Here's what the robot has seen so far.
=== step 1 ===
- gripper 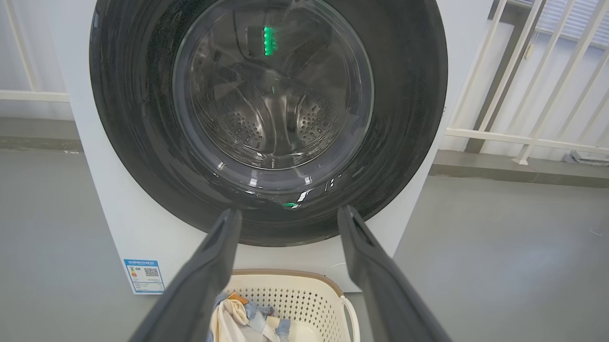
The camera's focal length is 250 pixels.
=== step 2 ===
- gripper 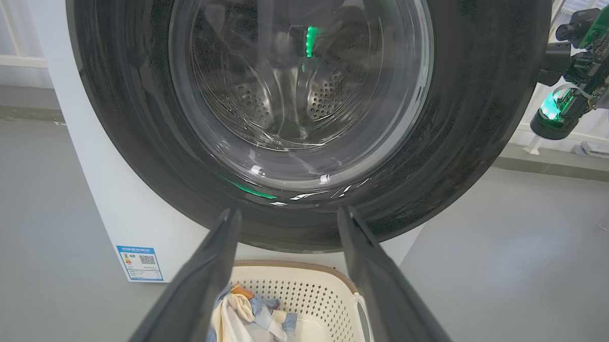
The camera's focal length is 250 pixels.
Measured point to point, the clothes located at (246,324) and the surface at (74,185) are seven hundred twenty-four millimetres apart.
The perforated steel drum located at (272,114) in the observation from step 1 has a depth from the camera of four hundred eighteen millimetres.
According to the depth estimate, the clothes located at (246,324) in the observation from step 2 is three hundred ninety-three millimetres from the camera.
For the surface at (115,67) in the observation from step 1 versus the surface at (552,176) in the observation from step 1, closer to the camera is the surface at (115,67) in the observation from step 1.
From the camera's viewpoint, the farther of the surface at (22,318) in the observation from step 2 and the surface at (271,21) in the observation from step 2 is the surface at (22,318) in the observation from step 2.
